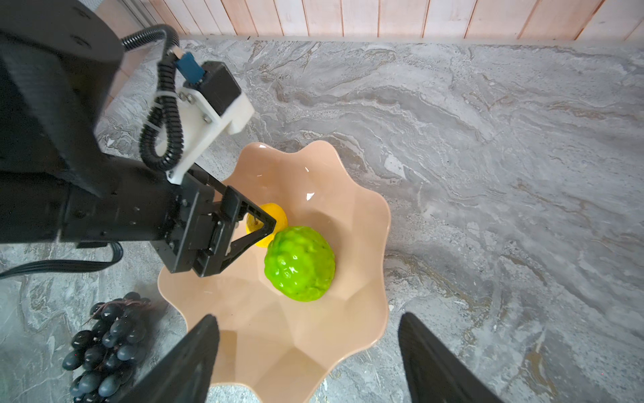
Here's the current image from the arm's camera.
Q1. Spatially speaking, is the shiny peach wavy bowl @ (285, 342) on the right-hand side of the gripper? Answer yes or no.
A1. no

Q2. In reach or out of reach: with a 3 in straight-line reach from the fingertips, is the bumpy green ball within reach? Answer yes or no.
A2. no

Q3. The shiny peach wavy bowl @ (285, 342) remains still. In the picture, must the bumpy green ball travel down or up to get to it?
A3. down

